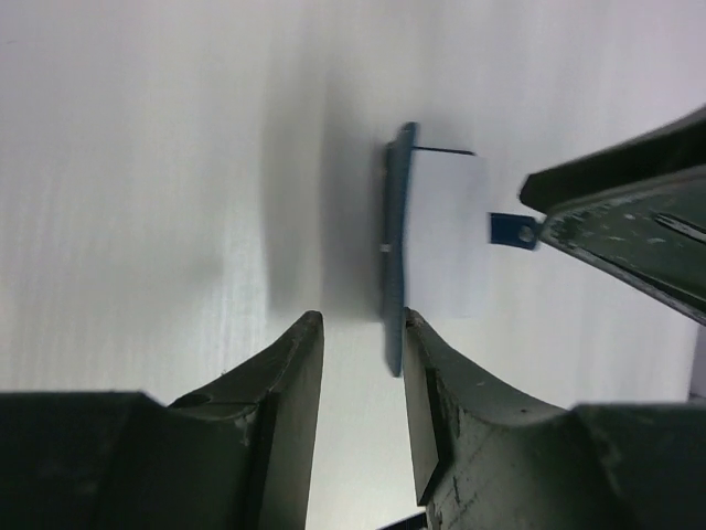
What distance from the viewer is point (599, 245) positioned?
150 millimetres

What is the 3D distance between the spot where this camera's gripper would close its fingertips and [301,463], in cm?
6.8

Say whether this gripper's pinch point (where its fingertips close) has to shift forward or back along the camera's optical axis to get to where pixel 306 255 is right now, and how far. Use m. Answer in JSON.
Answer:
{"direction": "forward", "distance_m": 0.071}

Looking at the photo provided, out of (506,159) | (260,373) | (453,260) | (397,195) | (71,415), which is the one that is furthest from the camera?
(506,159)

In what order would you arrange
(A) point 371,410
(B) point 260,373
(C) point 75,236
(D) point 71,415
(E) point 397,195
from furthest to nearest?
(A) point 371,410
(E) point 397,195
(C) point 75,236
(B) point 260,373
(D) point 71,415

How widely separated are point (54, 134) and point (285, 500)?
6.06 inches

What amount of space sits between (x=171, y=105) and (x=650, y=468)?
19.3 cm

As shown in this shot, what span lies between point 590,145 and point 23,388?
418 millimetres

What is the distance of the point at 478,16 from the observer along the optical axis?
0.275 metres

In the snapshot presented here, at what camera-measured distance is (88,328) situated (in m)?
0.167

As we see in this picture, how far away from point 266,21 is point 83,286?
0.456 ft

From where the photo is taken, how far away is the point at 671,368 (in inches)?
21.76

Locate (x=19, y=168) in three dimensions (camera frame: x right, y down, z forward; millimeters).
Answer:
(-119, -34, 149)

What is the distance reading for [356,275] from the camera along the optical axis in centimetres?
24.0

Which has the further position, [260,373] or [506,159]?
[506,159]

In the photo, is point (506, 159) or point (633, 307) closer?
point (506, 159)

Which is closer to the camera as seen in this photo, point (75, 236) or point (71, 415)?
point (71, 415)

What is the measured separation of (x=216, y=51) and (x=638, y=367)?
1.742ft

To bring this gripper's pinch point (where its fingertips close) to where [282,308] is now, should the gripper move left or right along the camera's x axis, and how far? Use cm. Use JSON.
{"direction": "left", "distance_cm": 3.9}

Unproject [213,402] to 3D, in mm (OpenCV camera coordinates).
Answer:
(-25, 23, 73)

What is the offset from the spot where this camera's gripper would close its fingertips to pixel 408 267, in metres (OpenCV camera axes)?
(0.029, -0.018, 0.109)

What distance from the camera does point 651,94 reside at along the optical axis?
433mm

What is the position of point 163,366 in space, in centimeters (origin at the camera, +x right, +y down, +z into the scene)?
(-8.4, 4.3, 18.5)

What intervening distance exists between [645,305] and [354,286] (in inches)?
16.10

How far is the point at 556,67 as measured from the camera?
33.1 cm

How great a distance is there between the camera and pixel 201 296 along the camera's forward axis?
19.2 centimetres

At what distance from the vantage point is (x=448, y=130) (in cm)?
27.0
